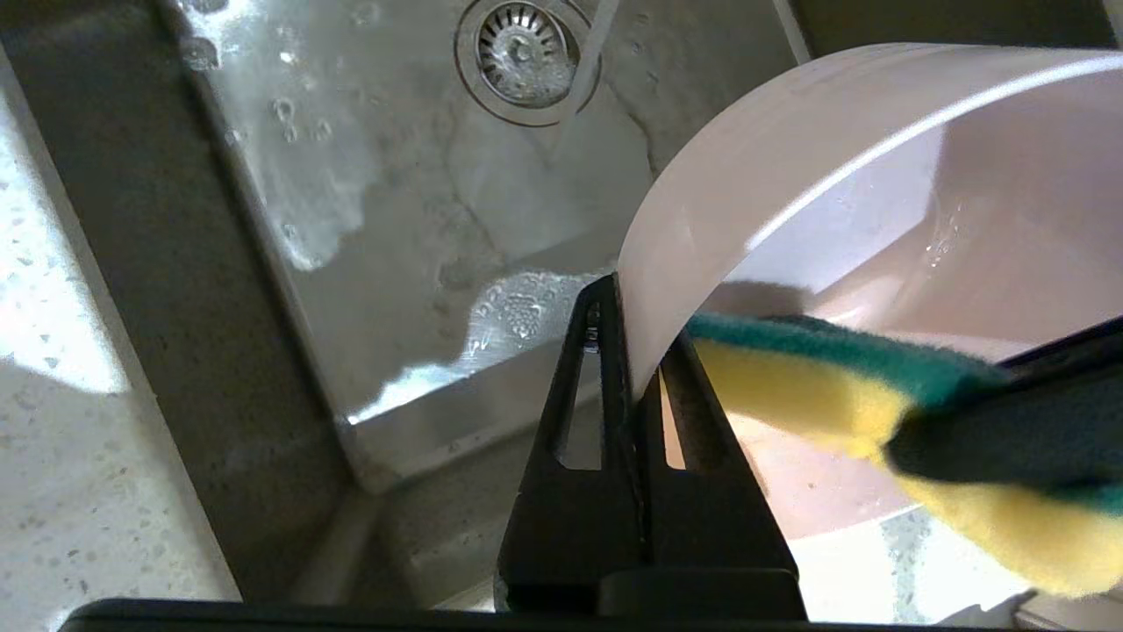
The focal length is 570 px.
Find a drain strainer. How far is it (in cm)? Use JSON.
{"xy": [520, 36], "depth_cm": 46.0}
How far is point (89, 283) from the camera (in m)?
0.189
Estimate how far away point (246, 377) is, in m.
0.293
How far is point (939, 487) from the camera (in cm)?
11.3
